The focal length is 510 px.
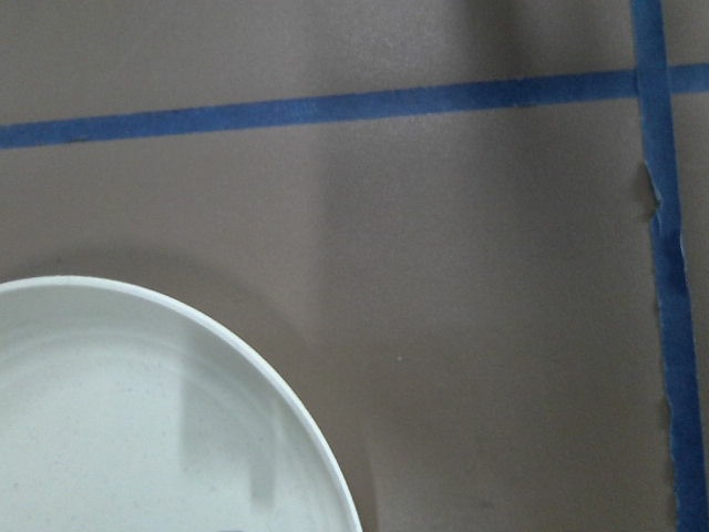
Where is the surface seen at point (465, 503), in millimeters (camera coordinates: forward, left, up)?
(168, -36, -79)

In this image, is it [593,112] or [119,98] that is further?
[119,98]

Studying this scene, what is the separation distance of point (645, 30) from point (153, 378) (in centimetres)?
20.9

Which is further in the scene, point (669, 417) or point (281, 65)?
point (281, 65)

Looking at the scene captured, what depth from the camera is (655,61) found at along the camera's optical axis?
0.17 meters

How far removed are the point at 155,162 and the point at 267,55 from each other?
2.29 inches

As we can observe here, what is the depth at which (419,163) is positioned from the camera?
0.18 m

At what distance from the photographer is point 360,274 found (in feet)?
0.59

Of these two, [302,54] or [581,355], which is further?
[302,54]

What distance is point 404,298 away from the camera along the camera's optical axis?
0.18 m

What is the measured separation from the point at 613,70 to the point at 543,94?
0.03m

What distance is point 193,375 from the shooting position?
17.9cm

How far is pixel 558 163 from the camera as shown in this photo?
174 millimetres

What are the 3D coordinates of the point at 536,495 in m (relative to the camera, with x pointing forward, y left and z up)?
(0.165, -0.058, -0.075)

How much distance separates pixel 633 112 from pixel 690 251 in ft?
0.16

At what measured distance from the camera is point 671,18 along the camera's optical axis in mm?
174

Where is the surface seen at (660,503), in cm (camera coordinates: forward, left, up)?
(16.0, -9.6, -7.5)

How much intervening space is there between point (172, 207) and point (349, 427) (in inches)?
4.05

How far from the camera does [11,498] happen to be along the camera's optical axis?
186 millimetres

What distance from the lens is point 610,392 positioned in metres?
0.17

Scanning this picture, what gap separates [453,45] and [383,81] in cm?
2.8
